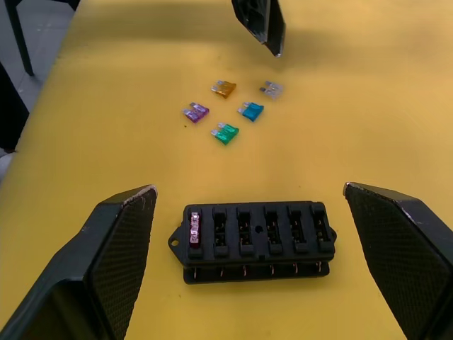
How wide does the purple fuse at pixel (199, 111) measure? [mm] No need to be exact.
17 millimetres wide.
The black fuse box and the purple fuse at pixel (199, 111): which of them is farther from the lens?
It would be the purple fuse.
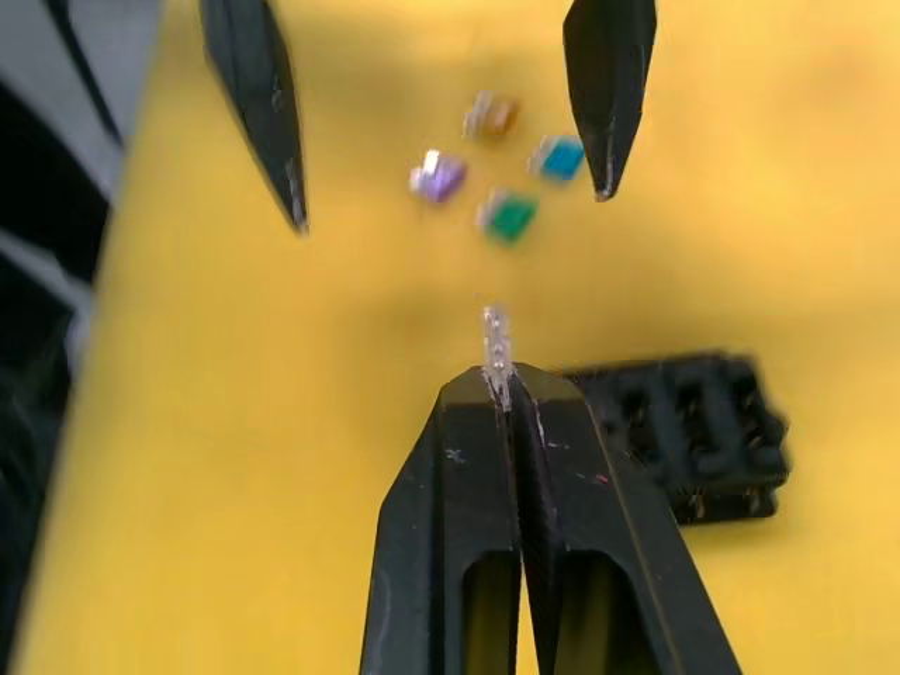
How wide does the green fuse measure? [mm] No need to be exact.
19 millimetres wide.
